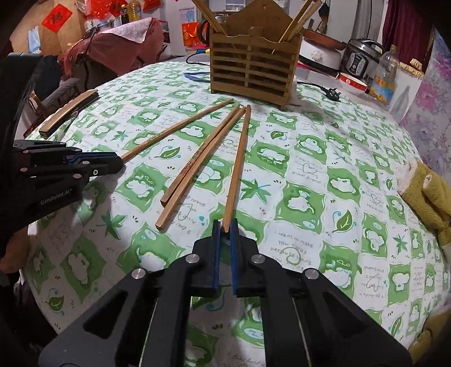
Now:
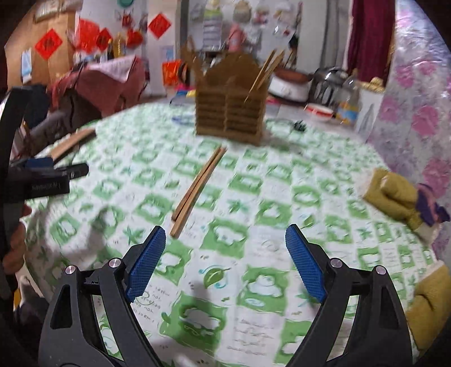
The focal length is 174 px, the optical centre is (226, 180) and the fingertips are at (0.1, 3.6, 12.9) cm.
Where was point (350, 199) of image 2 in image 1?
[390, 195]
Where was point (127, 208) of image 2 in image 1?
[111, 185]
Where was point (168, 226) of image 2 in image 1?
[156, 213]
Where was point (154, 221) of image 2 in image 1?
[140, 204]
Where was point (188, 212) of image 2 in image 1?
[185, 194]
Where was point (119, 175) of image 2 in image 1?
[111, 141]
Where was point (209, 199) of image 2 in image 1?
[215, 176]
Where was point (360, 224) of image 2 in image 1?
[397, 230]
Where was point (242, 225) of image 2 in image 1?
[257, 220]
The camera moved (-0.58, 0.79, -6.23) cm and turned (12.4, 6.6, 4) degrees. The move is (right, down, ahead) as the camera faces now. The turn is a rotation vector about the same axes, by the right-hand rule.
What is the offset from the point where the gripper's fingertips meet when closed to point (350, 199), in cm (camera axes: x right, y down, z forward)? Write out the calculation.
Match in image 1: (390, 195)
Lens distortion: too large to triangulate
Estimated depth ≈ 22.9 cm
Right of the camera ≈ 20.4 cm
Down from the camera ≈ 3.1 cm
Offset = (right, down, depth) - fingertips = (20.4, 3.1, 22.9) - (0.1, 3.6, 12.9) = (20.3, -0.5, 10.0) cm
Would closing now pinch that exact spot? no
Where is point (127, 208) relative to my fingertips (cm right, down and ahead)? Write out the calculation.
Match in image 1: (111, 185)
Lens distortion: too large to triangulate
Estimated depth ≈ 18.8 cm
Right of the camera ≈ -12.1 cm
Down from the camera ≈ 3.5 cm
Offset = (right, down, depth) - fingertips = (-12.1, 3.5, 18.8) - (0.1, 3.6, 12.9) = (-12.2, -0.1, 5.9) cm
Would closing now pinch that exact spot? no
